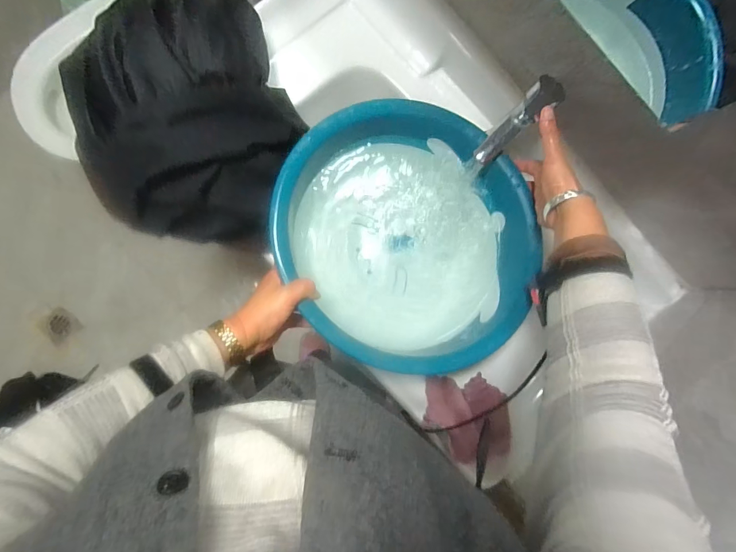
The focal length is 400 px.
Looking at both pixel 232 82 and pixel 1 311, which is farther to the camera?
pixel 1 311

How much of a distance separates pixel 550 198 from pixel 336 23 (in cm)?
46.3

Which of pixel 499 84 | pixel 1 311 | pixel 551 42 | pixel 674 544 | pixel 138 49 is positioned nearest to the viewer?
pixel 674 544

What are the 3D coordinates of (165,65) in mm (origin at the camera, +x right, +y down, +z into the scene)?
(-242, -251, 474)

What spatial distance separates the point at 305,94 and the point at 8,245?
3.503 ft

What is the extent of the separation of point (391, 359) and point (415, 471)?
0.234 meters

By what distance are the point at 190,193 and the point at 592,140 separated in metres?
0.598

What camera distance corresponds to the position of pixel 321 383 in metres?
0.296

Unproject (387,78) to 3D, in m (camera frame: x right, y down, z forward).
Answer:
(0.034, -0.340, 0.685)

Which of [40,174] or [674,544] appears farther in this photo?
[40,174]

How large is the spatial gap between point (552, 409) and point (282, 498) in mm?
246

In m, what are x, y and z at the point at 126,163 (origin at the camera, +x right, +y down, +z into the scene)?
(-0.275, -0.128, 0.454)

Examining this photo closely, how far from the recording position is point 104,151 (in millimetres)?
479

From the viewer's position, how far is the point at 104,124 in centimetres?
46.9

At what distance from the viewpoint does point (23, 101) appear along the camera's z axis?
0.895m

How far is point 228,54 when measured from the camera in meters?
0.518

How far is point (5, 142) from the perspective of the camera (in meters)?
1.114

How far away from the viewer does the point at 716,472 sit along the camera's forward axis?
41.0 centimetres

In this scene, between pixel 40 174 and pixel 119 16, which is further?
pixel 40 174

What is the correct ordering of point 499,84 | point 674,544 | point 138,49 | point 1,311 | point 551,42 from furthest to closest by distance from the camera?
point 1,311 > point 499,84 > point 551,42 > point 138,49 > point 674,544

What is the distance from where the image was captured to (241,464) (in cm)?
24.7

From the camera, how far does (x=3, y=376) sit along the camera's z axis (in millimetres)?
1136

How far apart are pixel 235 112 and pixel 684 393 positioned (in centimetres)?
67.1
